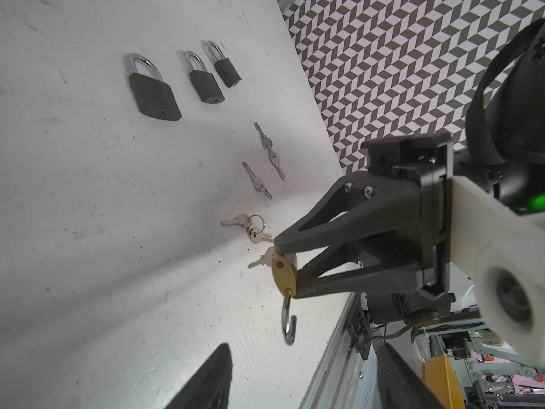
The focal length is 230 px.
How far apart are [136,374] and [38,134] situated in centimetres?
13.7

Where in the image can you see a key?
[259, 261]

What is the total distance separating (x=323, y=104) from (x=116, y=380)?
74.2 cm

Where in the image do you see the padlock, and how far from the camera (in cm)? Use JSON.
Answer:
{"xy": [282, 274], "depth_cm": 12.2}

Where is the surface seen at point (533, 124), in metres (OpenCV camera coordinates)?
(0.147, -0.043, 0.115)

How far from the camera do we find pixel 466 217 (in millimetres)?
105

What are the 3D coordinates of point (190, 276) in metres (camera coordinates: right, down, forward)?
(-0.061, 0.053, 0.181)

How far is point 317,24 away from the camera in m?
0.694

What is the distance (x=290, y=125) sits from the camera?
0.453 m

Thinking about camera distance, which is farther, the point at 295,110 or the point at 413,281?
the point at 295,110

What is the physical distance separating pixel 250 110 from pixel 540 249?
0.341 metres

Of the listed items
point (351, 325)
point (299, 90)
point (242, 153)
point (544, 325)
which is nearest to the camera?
point (544, 325)

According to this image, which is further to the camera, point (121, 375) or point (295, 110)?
point (295, 110)

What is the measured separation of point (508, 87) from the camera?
0.417ft

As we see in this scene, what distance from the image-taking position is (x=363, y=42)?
2.093 feet

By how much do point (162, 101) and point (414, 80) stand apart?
25.04 inches

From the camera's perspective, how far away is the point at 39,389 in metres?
0.109

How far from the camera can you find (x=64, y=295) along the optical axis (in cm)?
12.8

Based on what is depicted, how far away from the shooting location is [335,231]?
116 mm
